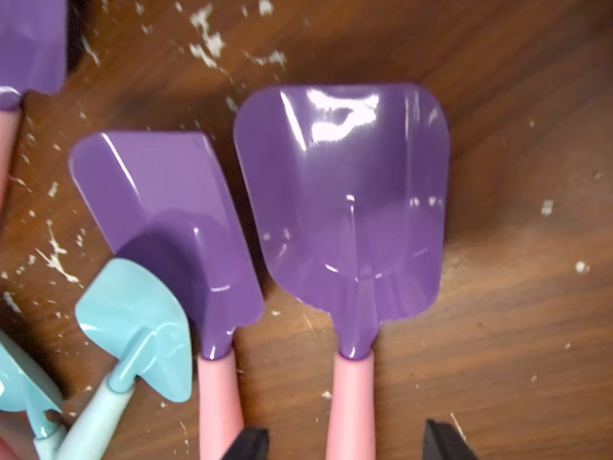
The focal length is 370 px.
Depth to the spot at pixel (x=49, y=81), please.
about 164 mm
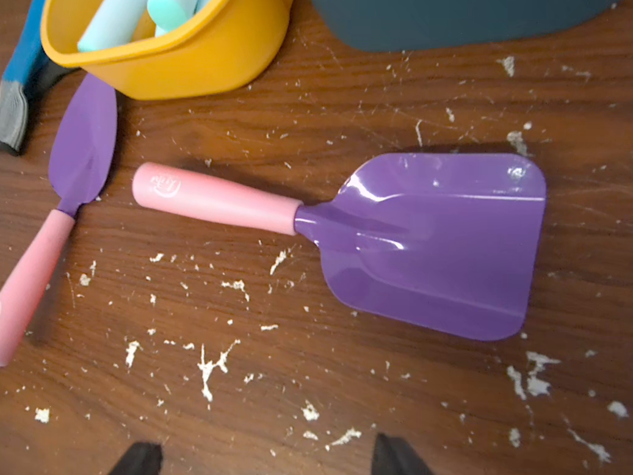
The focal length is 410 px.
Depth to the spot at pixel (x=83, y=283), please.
about 273 mm
